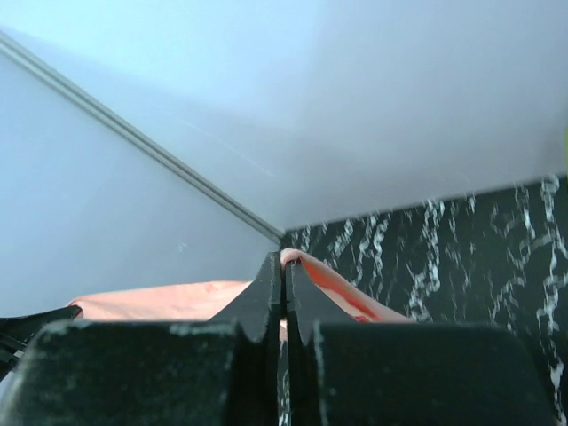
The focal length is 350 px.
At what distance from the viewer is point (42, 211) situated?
75.2cm

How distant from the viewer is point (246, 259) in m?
1.085

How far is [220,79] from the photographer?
654mm

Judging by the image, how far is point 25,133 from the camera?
2.474 ft

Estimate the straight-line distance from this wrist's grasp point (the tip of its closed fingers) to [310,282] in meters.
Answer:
0.041

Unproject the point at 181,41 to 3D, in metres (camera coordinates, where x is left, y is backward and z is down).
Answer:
(0.186, -0.603, -0.307)

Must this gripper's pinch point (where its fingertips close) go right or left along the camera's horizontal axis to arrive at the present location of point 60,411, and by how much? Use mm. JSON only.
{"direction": "left", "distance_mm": 18}

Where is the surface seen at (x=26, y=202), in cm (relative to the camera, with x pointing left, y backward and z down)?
(56.1, -73.7, -3.0)

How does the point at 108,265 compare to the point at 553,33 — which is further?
the point at 108,265

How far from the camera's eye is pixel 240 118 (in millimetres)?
734

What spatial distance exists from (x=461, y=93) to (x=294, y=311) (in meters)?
0.567

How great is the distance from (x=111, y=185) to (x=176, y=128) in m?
0.216

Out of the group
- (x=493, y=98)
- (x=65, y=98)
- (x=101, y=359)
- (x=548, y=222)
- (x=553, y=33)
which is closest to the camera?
(x=101, y=359)

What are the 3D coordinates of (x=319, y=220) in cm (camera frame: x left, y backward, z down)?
(-9.5, -102.2, 1.1)

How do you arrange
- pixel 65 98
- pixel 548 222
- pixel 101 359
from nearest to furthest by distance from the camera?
1. pixel 101 359
2. pixel 548 222
3. pixel 65 98

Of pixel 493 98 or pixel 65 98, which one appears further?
pixel 65 98

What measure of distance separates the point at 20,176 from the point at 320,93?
65.7 cm

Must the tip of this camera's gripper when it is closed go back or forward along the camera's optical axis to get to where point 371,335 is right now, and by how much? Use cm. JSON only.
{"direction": "back", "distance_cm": 11.6}

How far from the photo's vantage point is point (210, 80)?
662 millimetres

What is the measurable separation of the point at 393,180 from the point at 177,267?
0.596 metres

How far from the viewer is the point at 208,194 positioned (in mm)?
1017

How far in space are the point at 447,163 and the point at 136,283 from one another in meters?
0.759

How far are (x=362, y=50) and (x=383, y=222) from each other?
44.7 cm

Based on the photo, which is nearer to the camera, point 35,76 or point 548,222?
point 548,222

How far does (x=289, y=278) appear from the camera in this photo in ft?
0.373

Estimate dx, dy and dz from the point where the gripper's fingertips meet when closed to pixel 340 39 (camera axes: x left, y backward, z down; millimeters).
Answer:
(-81, -368, -285)

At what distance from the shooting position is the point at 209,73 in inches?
25.59
